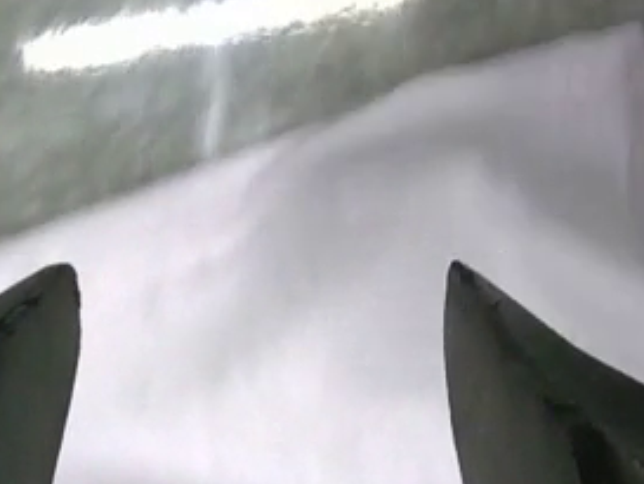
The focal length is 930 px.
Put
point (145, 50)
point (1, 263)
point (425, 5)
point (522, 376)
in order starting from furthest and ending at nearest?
point (1, 263)
point (145, 50)
point (425, 5)
point (522, 376)

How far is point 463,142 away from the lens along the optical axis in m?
0.173

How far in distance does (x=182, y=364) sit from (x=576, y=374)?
12.8 centimetres

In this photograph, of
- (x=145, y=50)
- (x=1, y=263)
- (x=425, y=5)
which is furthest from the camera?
(x=1, y=263)

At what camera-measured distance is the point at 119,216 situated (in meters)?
0.204

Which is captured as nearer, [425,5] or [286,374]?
[425,5]

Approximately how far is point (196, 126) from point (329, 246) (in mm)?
37

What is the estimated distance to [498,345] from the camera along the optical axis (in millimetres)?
109

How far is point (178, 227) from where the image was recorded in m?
0.200

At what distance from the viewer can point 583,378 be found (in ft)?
0.320

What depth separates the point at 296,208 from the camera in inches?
7.46

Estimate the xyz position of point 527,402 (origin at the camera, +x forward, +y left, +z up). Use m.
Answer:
(0.096, -0.021, -0.016)

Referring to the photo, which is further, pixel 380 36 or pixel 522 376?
pixel 380 36

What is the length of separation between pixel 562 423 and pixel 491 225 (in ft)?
0.306

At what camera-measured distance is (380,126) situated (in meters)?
0.177

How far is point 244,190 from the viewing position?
0.192 meters

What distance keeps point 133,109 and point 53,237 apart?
0.039 meters

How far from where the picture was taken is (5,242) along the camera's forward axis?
218 mm

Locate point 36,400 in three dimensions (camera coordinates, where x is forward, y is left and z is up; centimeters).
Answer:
(12.4, 3.8, -2.1)

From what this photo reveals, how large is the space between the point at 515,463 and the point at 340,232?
92 millimetres

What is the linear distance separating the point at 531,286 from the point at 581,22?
50 mm

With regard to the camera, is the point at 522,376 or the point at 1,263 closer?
the point at 522,376

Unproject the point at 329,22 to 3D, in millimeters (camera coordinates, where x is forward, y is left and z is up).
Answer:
(173, -1, 42)
